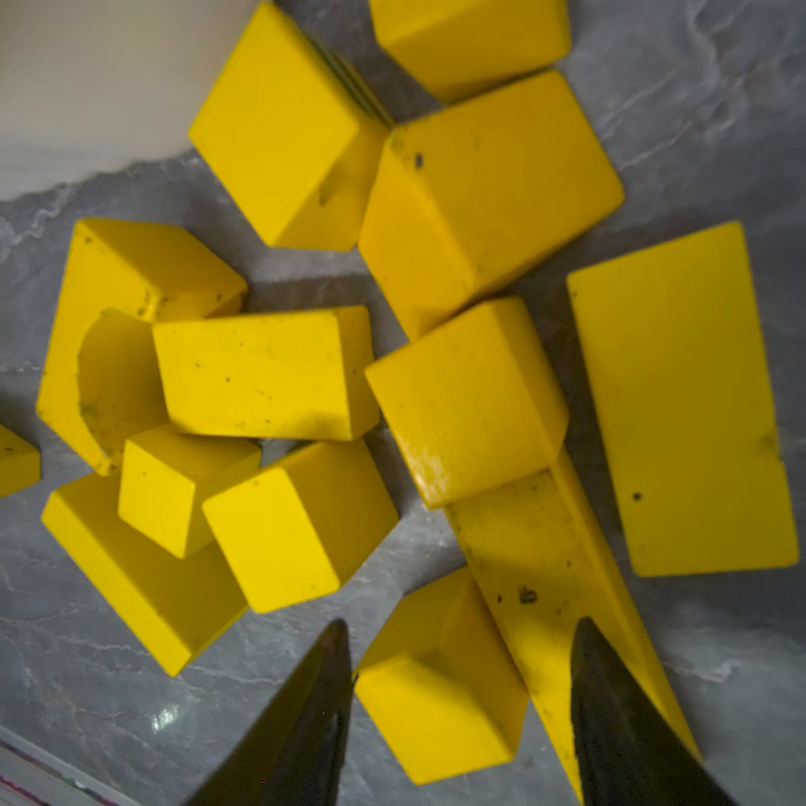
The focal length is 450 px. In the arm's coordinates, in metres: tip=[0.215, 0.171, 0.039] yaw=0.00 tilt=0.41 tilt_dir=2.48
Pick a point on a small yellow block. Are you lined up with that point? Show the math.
Small yellow block: pixel (441, 692)
Where the gripper would land: (470, 621)
Offset right in the image ≈ -0.005 m
Offset up in the image ≈ -0.014 m
Image right, in the arm's axes = (cos(yaw), sin(yaw)) = (cos(0.00), sin(0.00)) = (1.000, 0.000)
Image up, in the arm's axes = (-sin(yaw), cos(yaw)) = (0.000, 1.000)
Move = offset right × image right + offset up × image up = -0.005 × (1.000, 0.000) + (-0.014) × (0.000, 1.000) = (-0.005, -0.014) m
Goal = tip + move = (0.215, 0.171) + (-0.005, -0.014) = (0.210, 0.157) m
Length of the move = √((-0.005)² + (-0.014)²) = 0.015 m
Lined up (within 0.02 m)? 0.015 < 0.02, so yes
